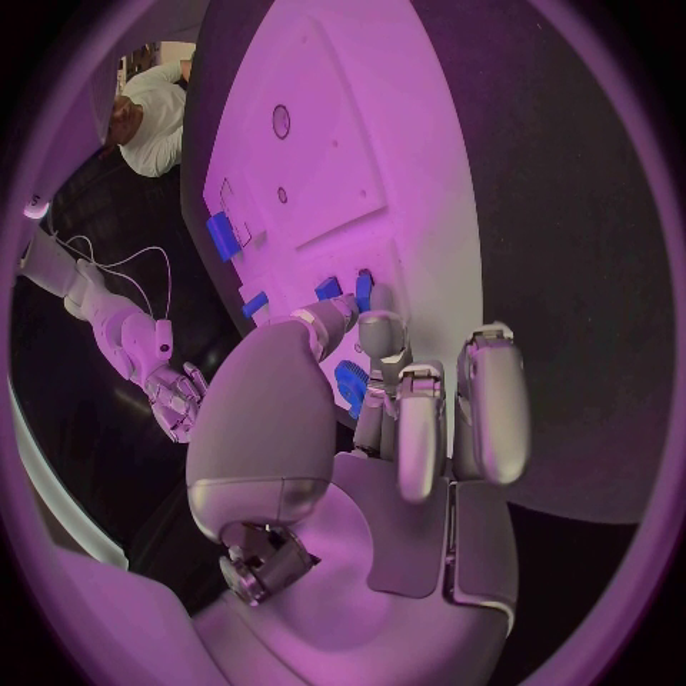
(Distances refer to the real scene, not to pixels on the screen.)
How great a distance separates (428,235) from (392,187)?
1.26 inches

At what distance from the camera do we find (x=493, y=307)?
0.338 feet

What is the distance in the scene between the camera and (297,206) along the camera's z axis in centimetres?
15.0

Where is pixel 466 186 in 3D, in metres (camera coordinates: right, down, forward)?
(0.065, -0.067, 0.079)

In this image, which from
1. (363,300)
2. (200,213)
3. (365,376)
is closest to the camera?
(363,300)

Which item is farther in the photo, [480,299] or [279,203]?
[279,203]

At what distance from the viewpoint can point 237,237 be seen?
23.2 cm

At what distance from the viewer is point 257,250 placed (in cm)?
24.4

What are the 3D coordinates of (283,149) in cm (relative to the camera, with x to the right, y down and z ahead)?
(-5.1, -12.9, 12.6)

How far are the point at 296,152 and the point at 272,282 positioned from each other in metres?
0.154

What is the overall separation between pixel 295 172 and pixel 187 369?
0.337 metres

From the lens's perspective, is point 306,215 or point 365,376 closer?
point 306,215

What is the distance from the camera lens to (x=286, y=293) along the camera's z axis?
0.248 metres

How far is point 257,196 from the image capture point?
0.178m

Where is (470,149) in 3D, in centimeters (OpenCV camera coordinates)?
(6.4, -7.9, 6.8)

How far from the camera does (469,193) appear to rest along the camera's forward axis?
0.263ft

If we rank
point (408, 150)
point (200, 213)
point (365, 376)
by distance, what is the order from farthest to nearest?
point (200, 213) > point (365, 376) > point (408, 150)

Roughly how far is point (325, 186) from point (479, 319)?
0.131 metres

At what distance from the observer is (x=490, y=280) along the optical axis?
0.316 feet

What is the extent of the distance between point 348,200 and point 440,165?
0.063m

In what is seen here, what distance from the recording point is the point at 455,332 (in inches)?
5.05

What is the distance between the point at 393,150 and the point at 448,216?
0.044 meters

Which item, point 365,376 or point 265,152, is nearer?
point 265,152
